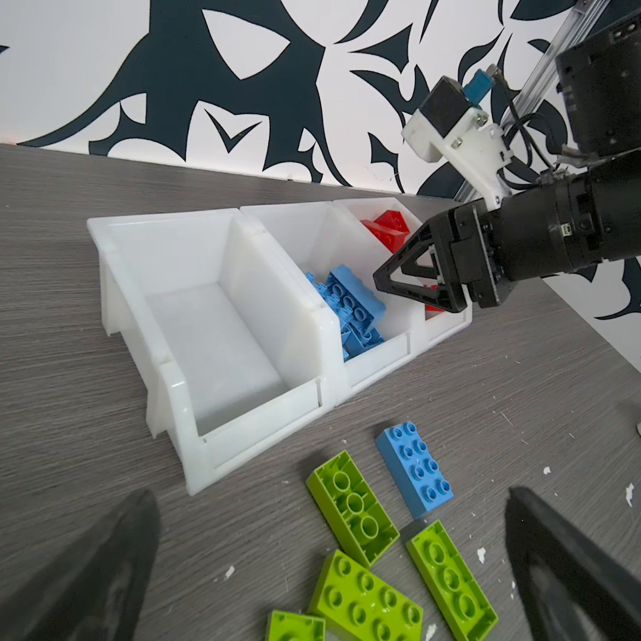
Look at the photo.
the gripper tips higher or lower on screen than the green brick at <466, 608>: higher
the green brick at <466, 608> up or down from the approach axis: down
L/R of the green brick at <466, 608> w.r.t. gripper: right
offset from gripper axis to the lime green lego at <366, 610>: right: 2.4 centimeters, down: 15.3 centimeters
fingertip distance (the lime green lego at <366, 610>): 16.3 centimeters
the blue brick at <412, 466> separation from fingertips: 21.8 centimeters
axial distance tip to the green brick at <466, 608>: 7.0 centimeters
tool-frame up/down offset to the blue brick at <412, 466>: down: 14.9 centimeters
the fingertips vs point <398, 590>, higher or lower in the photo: higher
